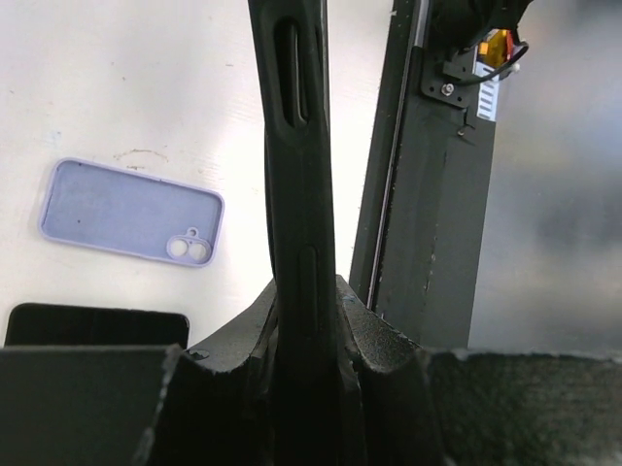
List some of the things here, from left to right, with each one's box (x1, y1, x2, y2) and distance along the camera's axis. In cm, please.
1. black smartphone: [5, 303, 190, 349]; 31.6 cm
2. lavender phone case: [40, 159, 224, 267]; 34.0 cm

